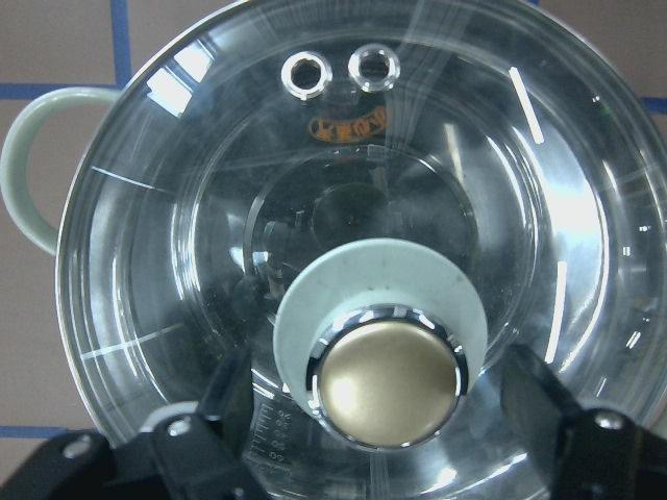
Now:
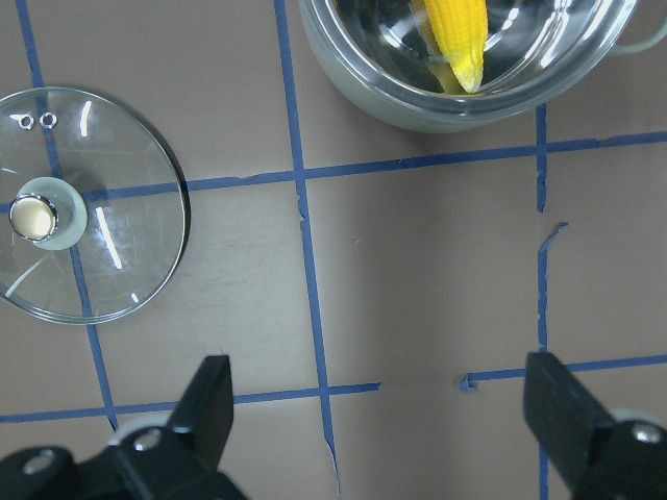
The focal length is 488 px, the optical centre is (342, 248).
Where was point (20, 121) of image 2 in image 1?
out of view
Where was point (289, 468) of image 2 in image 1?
out of view
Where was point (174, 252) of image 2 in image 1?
out of view
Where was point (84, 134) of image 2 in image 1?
out of view
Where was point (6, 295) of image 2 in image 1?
out of view
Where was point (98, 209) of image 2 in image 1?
out of view
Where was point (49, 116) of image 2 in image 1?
out of view
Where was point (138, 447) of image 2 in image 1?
on the gripper
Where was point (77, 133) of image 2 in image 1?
out of view
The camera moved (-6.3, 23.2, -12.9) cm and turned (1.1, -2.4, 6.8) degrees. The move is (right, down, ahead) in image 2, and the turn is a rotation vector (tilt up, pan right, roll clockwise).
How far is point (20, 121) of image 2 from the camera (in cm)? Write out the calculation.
In image 1: out of view, so can't triangulate
Estimated depth ≈ 47.6 cm
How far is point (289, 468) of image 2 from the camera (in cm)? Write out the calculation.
In image 1: out of view, so can't triangulate
Estimated depth ≈ 55.6 cm
